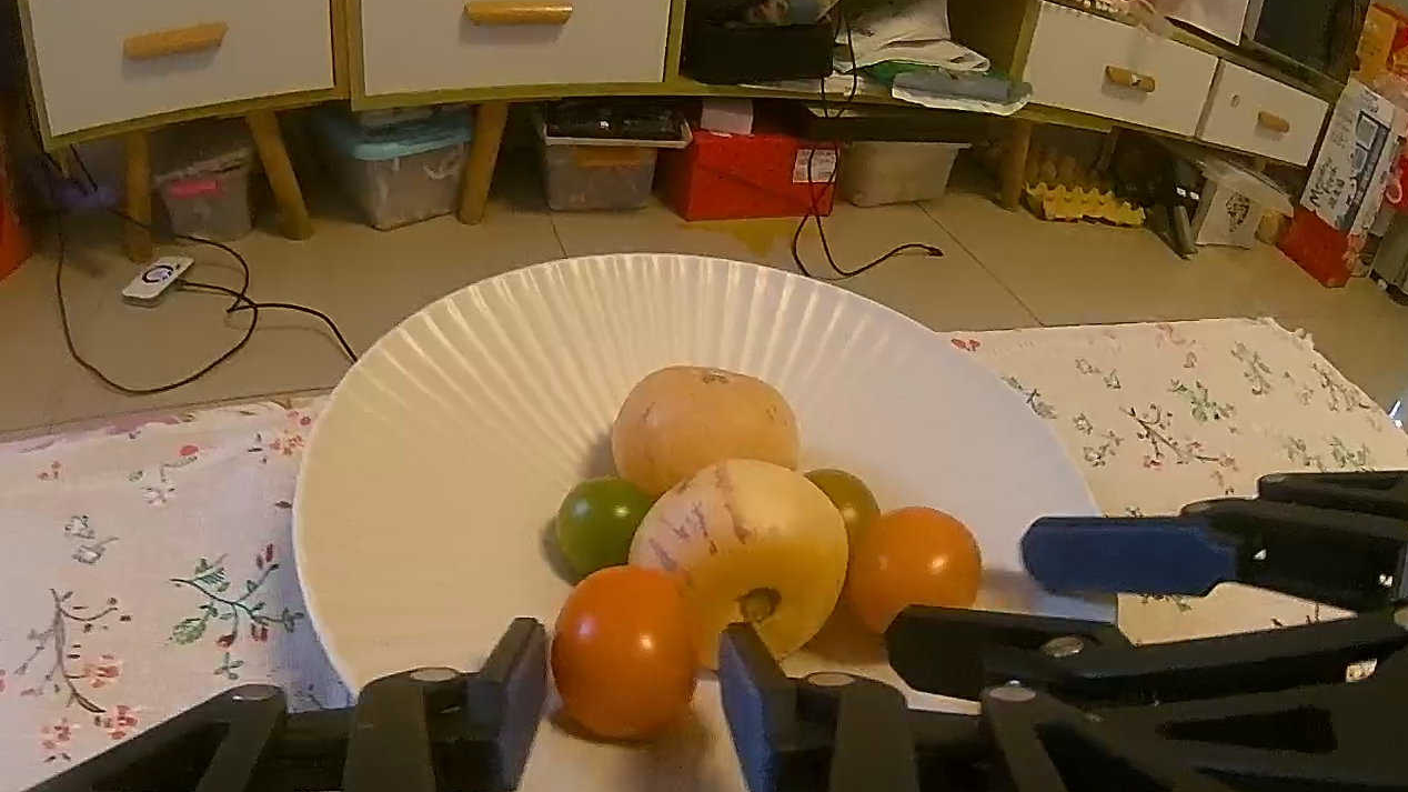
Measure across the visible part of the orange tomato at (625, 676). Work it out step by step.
Physical span ≈ 3.4 cm
Opposite edges: (625, 568), (625, 743)
Span in pixels = 743 - 568 = 175 px
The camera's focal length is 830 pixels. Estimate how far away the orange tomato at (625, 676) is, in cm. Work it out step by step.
Depth = focal length × physical span / span in pixels = 830 × 3.4 / 175 = 16.1 cm
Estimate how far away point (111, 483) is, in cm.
23.1
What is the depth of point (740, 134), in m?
1.026
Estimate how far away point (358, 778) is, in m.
0.078
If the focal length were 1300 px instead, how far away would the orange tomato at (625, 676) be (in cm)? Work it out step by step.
Depth = focal length × physical span / span in pixels = 1300 × 3.4 / 175 = 25.3 cm
